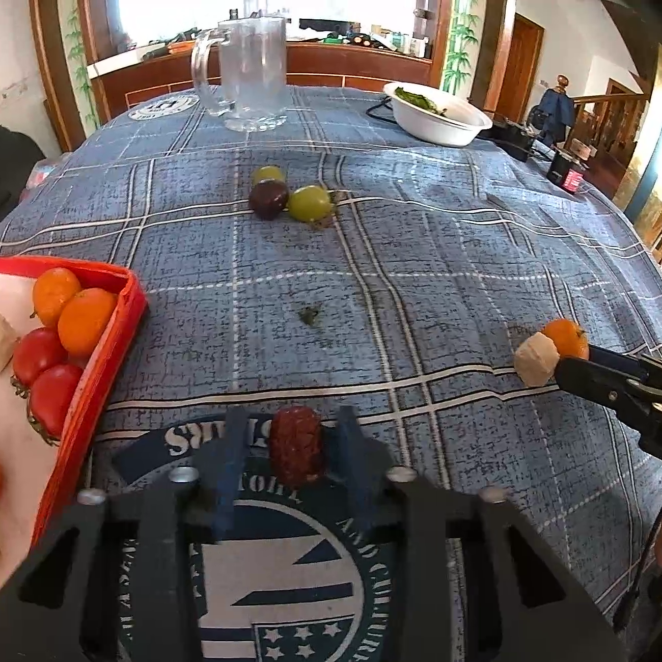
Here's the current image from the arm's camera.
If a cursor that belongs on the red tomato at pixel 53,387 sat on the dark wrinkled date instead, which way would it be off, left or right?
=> right
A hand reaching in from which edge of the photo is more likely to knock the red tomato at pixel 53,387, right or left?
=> left
